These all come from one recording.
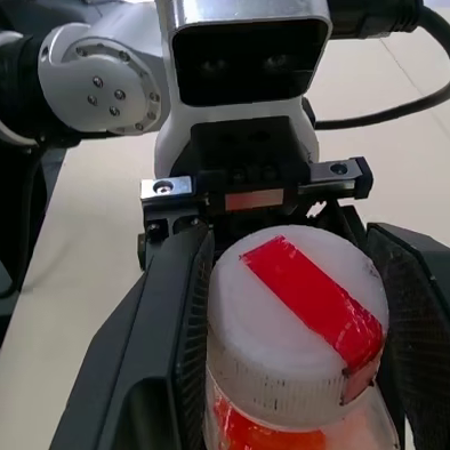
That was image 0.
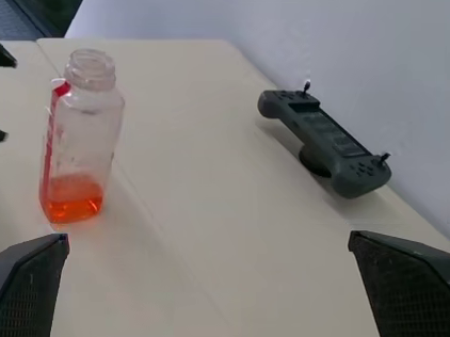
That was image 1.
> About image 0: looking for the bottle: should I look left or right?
right
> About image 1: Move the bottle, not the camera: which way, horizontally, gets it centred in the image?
right
